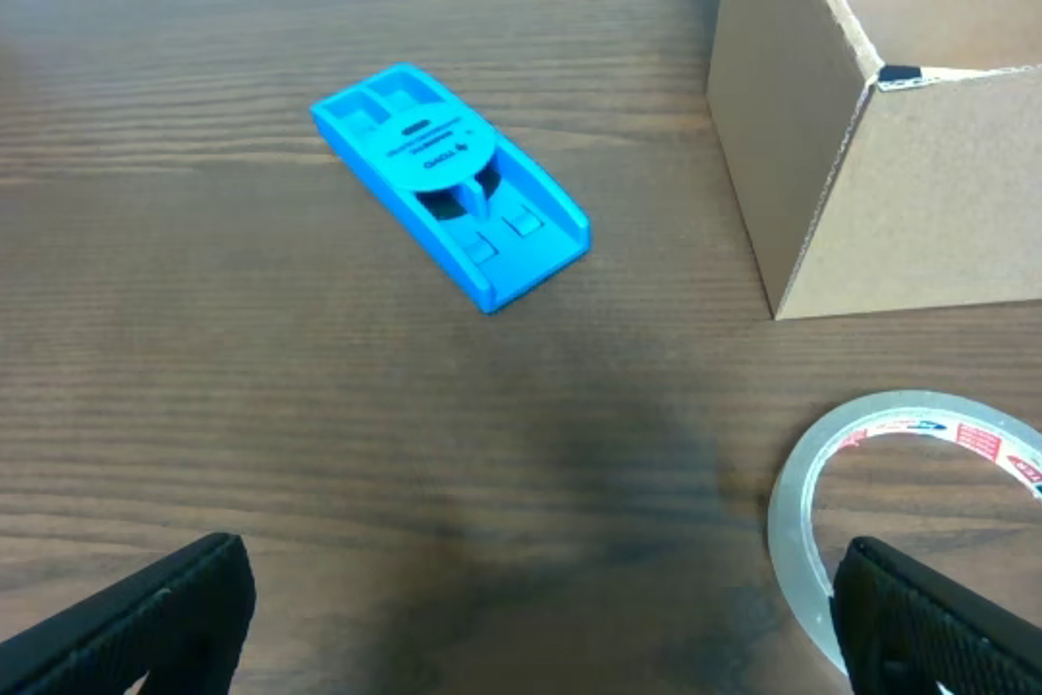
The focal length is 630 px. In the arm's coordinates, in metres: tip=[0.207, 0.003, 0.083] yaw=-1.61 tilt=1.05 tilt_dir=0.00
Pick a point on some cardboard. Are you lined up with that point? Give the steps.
Cardboard: pixel (942, 190)
Spot straight below the gripper: (557, 659)
Offset right in the picture ≈ 0.113 m
Offset up in the picture ≈ 0.111 m
Picture right, in the arm's axes = (cos(yaw), sin(yaw)) = (cos(-1.61), sin(-1.61)) = (-0.039, -0.999)
Picture up, in the arm's axes = (-sin(yaw), cos(yaw)) = (0.999, -0.039)
Move = offset right × picture right + offset up × picture up = 0.113 × (-0.039, -0.999) + 0.111 × (0.999, -0.039) = (0.106, -0.117) m
Goal = tip + move = (0.207, 0.003) + (0.106, -0.117) = (0.313, -0.114) m
Distance to move = √(0.106² + (-0.117)²) = 0.158 m
Lined up (within 0.02 m)? 0.158 ≥ 0.02, so no
